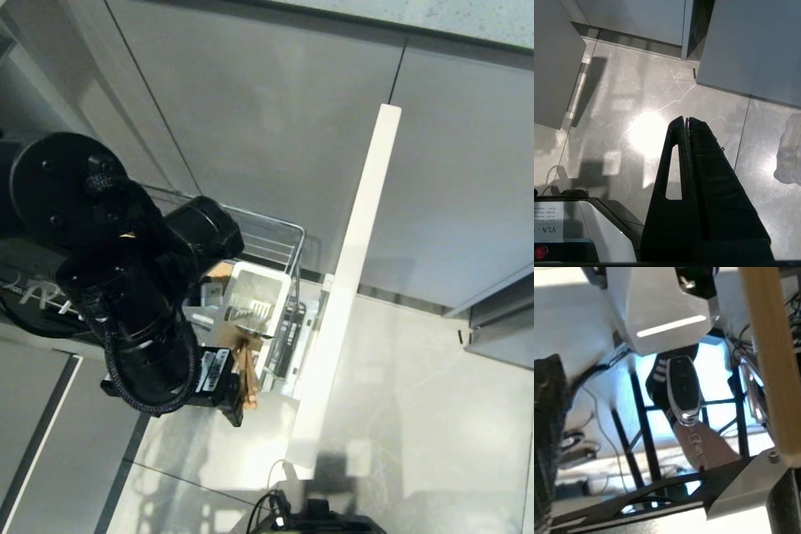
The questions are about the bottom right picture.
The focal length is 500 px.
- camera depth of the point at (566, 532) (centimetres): 41.6
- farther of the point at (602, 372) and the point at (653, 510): point at (602, 372)
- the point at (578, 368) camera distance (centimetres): 142.8
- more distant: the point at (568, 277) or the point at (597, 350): point at (597, 350)
